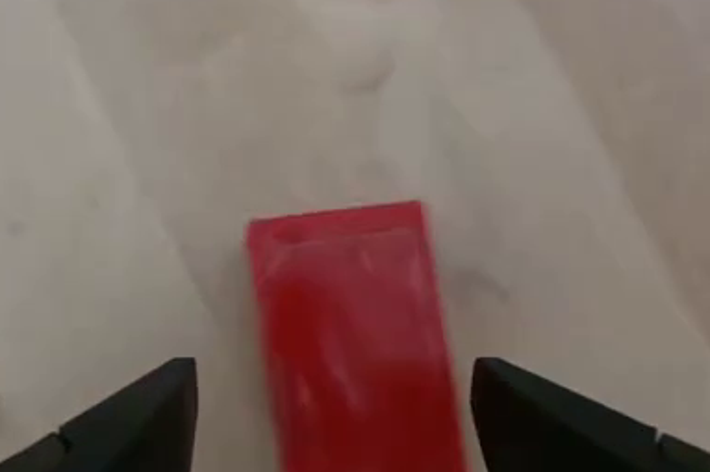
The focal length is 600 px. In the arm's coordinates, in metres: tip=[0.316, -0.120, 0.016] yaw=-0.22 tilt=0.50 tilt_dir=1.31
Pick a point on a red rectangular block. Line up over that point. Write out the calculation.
Red rectangular block: pixel (356, 378)
Going straight down, the gripper lands at: (334, 379)
Offset right in the image ≈ 0.004 m
Offset up in the image ≈ 0.000 m
Image right, in the arm's axes = (cos(yaw), sin(yaw)) = (cos(-0.22), sin(-0.22)) = (0.976, -0.218)
Image up, in the arm's axes = (-sin(yaw), cos(yaw)) = (0.218, 0.976)
Move = offset right · image right + offset up · image up = 0.004 · (0.976, -0.218) + 0.000 · (0.218, 0.976) = (0.004, -0.001) m
New position = tip + move = (0.316, -0.120) + (0.004, -0.001) = (0.320, -0.121) m
Distance to move = √(0.004² + (-0.001)²) = 0.004 m
Lined up before moving (within 0.02 m)? 0.004 < 0.02, so yes
